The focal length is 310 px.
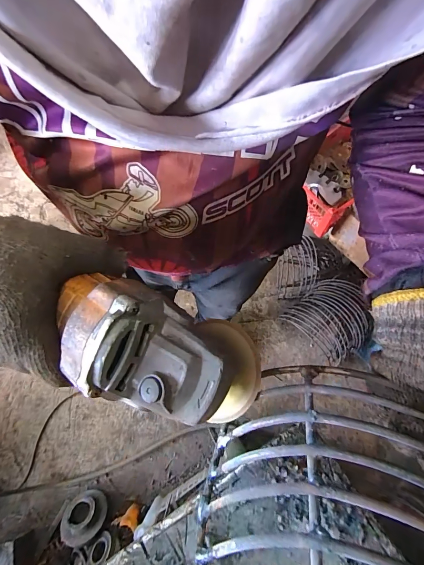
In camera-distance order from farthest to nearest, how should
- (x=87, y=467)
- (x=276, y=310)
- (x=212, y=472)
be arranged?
1. (x=276, y=310)
2. (x=87, y=467)
3. (x=212, y=472)

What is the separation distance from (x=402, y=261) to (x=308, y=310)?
92.8cm

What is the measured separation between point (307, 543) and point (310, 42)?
0.223 m

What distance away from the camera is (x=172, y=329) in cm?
18.8

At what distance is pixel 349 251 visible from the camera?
1142mm

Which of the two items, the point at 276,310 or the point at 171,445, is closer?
the point at 171,445

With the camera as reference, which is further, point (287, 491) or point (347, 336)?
point (347, 336)

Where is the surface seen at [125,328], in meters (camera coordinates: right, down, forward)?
(-0.049, 0.026, 0.174)

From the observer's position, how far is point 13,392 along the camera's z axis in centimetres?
109.5

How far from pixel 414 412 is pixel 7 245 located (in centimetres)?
26.3

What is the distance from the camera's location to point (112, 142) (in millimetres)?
205

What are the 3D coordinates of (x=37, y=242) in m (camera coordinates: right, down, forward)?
(-0.111, -0.026, 0.194)

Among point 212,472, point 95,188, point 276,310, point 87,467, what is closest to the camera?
point 212,472

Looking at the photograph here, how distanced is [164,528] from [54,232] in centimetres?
21.4

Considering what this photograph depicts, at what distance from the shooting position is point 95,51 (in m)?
0.159

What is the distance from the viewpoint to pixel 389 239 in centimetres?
22.0

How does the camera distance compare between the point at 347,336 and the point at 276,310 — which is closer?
the point at 347,336

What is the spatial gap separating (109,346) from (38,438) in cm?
111.4

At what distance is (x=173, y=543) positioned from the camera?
20.7cm

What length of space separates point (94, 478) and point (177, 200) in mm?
1075

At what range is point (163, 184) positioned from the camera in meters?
0.227

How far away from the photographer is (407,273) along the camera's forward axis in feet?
0.656

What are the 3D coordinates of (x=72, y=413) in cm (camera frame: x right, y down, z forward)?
(-48.1, 45.4, 105.6)
